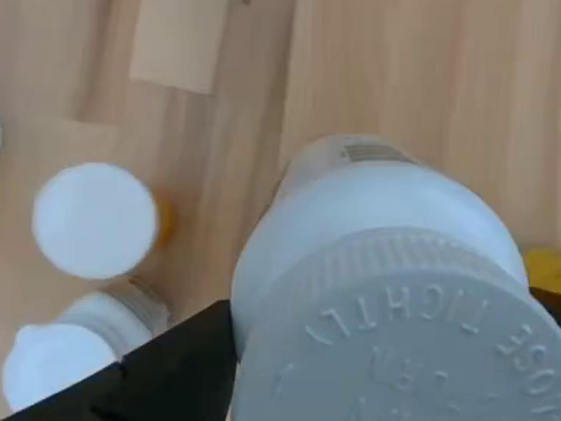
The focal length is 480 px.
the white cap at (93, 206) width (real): 2 inches.
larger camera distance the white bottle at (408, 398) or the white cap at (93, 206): The white cap.
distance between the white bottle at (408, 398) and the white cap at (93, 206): 6 inches.
